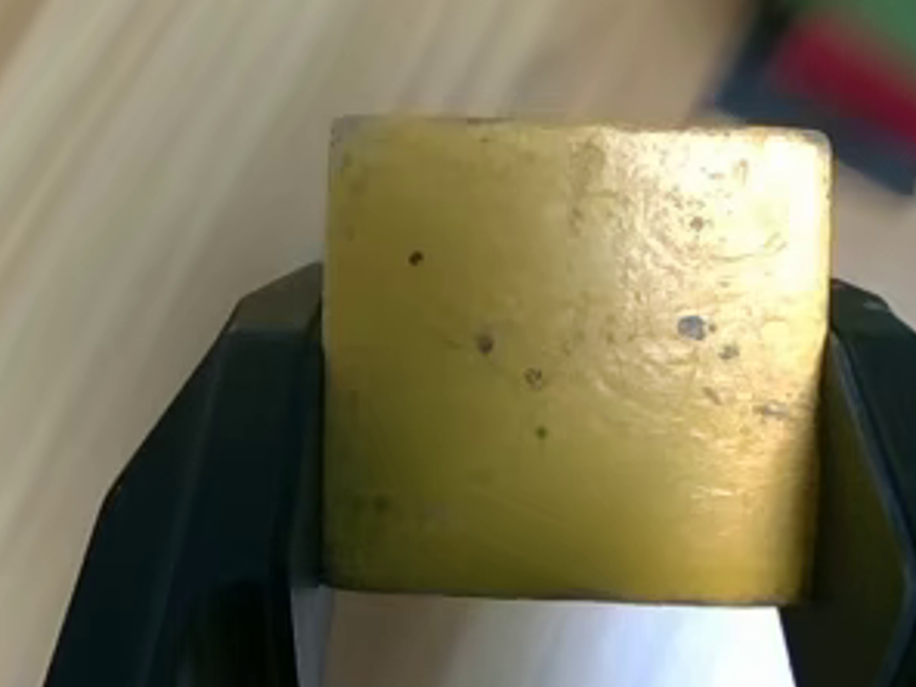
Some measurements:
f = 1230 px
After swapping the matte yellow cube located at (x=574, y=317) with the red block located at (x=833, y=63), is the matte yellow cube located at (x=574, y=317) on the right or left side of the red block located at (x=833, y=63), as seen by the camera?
Right.

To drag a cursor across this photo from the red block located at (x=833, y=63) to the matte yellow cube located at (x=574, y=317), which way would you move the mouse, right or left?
Left.

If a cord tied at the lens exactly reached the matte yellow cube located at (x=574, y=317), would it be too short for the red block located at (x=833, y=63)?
Yes.

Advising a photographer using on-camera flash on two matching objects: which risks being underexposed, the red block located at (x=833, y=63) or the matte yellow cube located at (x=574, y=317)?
The red block.

